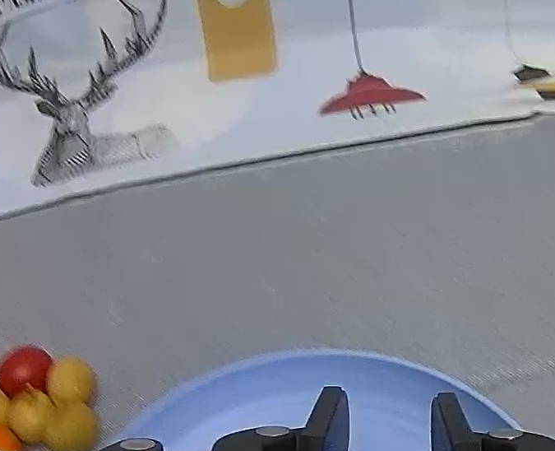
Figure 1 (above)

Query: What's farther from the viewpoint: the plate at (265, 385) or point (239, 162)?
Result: point (239, 162)
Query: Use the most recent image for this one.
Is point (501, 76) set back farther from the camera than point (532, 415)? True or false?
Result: true
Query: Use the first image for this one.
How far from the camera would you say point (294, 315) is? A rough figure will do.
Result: 0.32 m
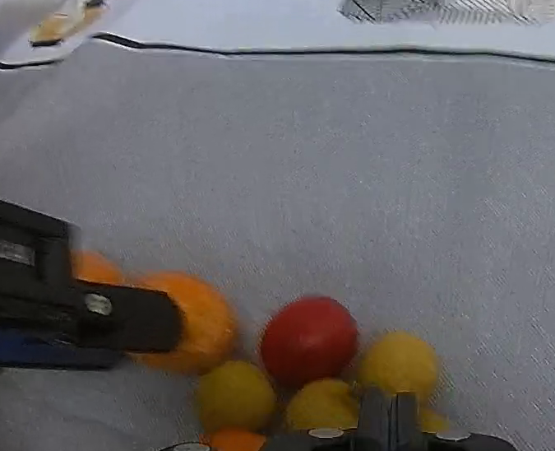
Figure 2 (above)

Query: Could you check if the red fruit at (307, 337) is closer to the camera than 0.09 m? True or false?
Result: false
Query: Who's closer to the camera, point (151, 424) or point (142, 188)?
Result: point (151, 424)
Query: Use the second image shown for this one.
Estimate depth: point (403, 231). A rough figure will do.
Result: 0.23 m
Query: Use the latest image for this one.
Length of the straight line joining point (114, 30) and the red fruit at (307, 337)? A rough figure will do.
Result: 0.24 m
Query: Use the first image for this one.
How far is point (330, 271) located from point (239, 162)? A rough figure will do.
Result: 0.13 m
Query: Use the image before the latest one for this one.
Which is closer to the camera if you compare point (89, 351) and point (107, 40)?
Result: point (89, 351)
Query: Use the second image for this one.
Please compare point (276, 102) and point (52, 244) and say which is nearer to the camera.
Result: point (52, 244)
